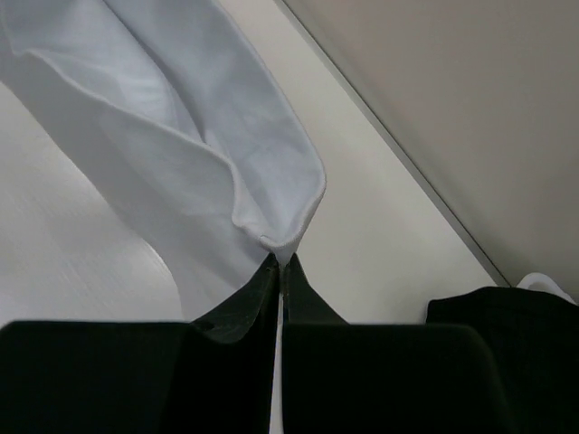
- greater camera distance (pixel [435, 138], pixel [210, 18]): pixel [435, 138]
- distance camera to pixel [143, 121] (cm): 17.1
- pixel [175, 185] distance to camera (cm): 17.9
- farthest of pixel [156, 84] and pixel [230, 308]: pixel [156, 84]
- pixel [369, 147] camera distance (cm): 59.2
- point-to-point distance pixel [156, 84]–pixel [210, 18] (cm): 4.9
